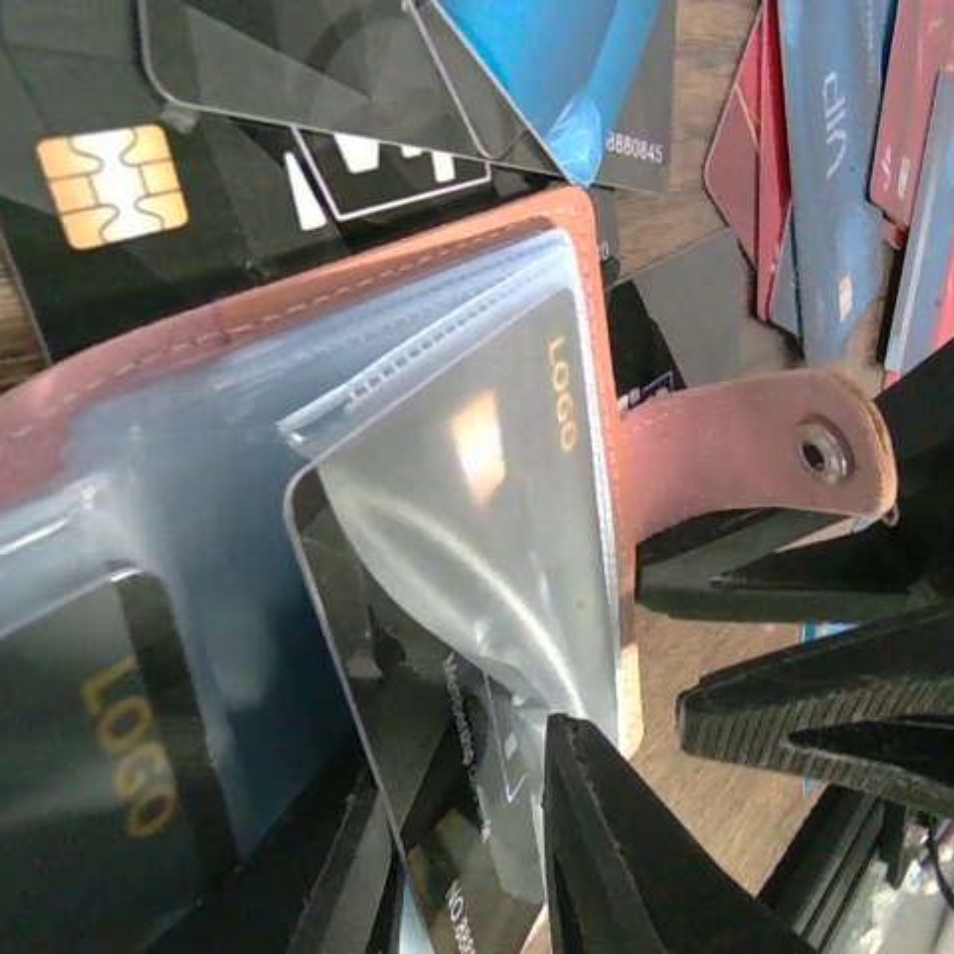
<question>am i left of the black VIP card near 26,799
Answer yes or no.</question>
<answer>no</answer>
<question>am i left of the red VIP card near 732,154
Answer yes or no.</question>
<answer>yes</answer>
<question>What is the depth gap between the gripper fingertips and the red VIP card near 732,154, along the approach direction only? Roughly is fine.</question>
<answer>8 cm more.</answer>
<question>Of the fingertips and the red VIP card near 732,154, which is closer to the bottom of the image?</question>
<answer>The fingertips are closer to the bottom edge than the red VIP card near 732,154.</answer>
